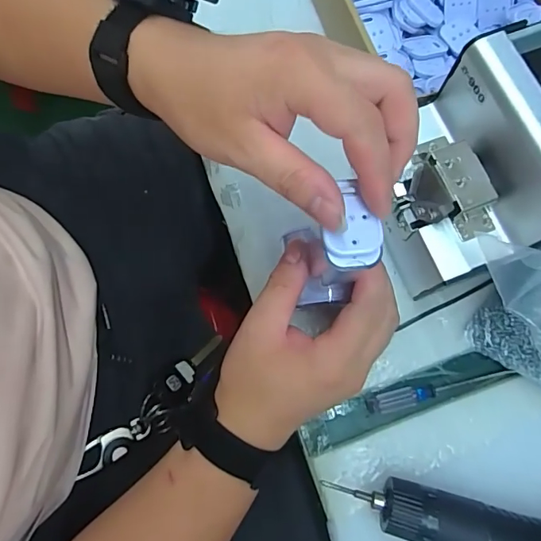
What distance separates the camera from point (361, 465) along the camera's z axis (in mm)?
346

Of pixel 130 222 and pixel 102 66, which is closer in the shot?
pixel 102 66

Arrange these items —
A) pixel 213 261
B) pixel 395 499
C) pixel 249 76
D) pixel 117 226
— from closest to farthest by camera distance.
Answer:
pixel 249 76 < pixel 395 499 < pixel 117 226 < pixel 213 261

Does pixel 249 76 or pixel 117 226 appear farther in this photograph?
pixel 117 226

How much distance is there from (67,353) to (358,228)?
0.23 m

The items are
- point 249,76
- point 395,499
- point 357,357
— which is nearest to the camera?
point 249,76

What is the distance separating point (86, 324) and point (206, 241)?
0.19 metres

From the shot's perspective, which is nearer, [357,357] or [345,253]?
[345,253]

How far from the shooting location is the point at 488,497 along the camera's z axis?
1.082 feet

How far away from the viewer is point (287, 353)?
282 mm

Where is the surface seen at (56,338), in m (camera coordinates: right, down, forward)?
(-0.144, 0.042, 0.323)

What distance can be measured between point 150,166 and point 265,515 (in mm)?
344

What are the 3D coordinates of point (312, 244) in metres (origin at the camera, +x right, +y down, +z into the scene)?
(0.028, -0.019, 0.290)

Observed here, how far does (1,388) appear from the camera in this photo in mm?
289

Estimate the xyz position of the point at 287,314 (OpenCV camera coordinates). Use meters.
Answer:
(0.012, 0.025, 0.289)

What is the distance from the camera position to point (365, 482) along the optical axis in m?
0.34

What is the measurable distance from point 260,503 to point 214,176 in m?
0.28

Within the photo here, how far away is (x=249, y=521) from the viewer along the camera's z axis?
16.40 inches

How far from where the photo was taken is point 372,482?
0.34 m

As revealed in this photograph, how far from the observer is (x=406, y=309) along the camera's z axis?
1.190 ft

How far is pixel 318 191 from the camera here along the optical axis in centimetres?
20.6

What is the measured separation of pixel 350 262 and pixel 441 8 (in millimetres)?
327

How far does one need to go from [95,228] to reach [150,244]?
5.5 centimetres
